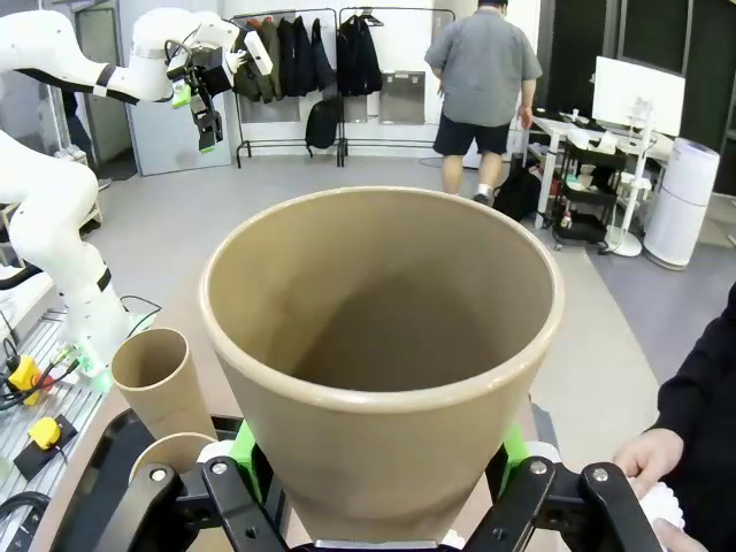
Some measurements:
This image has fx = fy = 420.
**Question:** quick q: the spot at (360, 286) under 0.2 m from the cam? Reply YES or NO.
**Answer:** YES

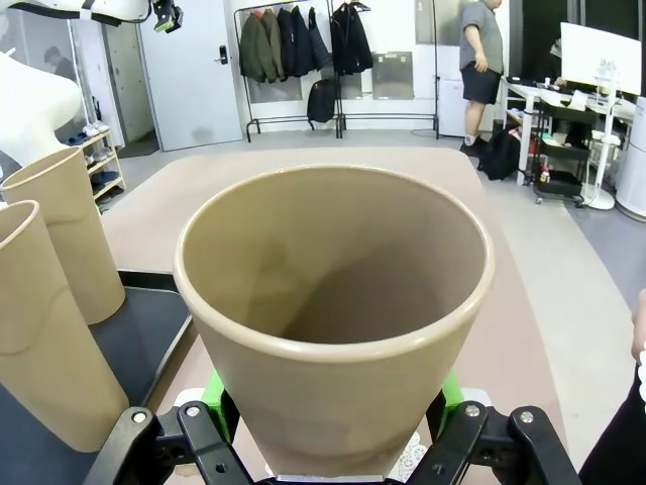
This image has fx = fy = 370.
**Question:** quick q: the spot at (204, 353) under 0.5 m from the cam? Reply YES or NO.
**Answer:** YES

